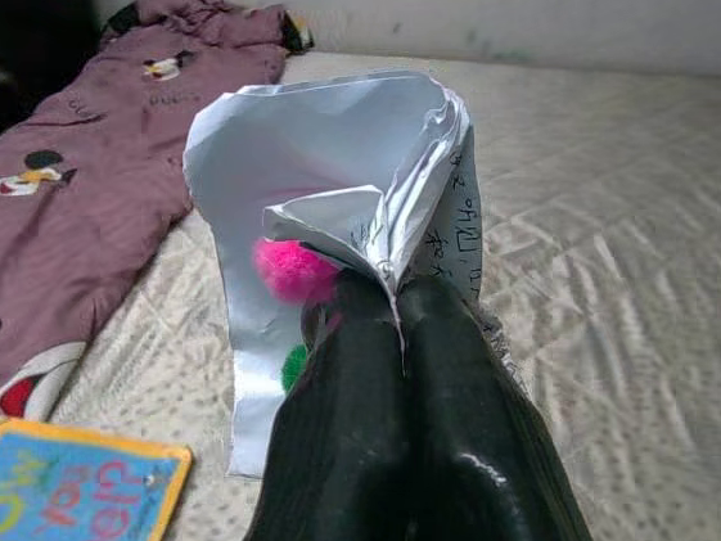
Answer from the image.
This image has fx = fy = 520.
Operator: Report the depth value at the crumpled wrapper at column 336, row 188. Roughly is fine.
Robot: 11 cm
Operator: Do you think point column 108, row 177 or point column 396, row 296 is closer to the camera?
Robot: Point column 396, row 296
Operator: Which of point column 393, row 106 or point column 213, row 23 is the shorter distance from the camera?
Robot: Point column 393, row 106
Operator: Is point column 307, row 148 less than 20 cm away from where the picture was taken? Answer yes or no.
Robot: Yes
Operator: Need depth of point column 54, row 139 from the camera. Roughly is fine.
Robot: 88 cm
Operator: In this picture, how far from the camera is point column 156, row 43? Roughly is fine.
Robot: 116 cm
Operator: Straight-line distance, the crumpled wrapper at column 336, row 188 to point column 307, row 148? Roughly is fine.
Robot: 1 cm
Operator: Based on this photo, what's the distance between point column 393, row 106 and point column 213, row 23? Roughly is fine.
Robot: 130 cm
